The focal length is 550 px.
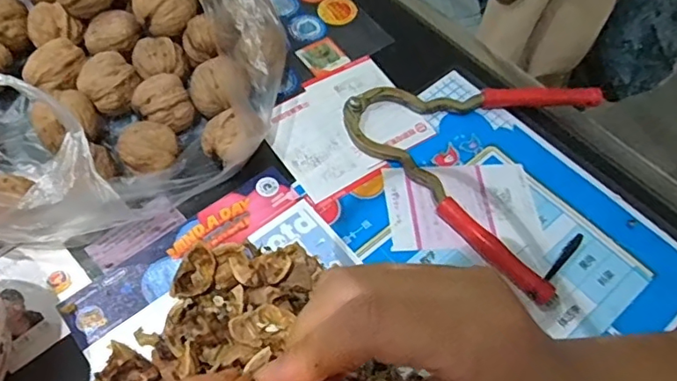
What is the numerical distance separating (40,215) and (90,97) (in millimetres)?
98

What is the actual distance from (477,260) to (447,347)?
194 millimetres

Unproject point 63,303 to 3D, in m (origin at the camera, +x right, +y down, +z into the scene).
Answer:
(-0.155, 0.063, 0.296)

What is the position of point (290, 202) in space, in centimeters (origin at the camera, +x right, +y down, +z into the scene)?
(-3.1, 0.8, 34.5)

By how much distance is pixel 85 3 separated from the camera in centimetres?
35.8

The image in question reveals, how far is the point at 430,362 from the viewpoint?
0.151 m

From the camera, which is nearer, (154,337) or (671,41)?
(154,337)

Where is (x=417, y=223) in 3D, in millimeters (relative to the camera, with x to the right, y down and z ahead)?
(48, 21, 346)

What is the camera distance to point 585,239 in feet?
1.147

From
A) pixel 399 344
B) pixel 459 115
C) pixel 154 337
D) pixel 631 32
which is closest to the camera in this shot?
pixel 399 344

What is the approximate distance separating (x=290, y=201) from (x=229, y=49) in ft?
0.356

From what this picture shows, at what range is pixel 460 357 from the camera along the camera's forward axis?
0.495ft

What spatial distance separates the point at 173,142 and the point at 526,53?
0.479 meters

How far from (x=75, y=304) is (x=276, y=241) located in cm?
12.0

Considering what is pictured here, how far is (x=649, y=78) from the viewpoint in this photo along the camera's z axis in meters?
0.737

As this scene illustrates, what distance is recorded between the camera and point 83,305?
298mm

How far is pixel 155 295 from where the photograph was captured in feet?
0.998

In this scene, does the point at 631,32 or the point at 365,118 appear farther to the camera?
the point at 631,32

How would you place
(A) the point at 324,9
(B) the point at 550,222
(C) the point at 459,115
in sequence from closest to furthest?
(B) the point at 550,222 < (C) the point at 459,115 < (A) the point at 324,9

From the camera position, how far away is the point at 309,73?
403 millimetres

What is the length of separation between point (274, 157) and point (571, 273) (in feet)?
0.643

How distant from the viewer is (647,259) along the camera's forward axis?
34.9 centimetres
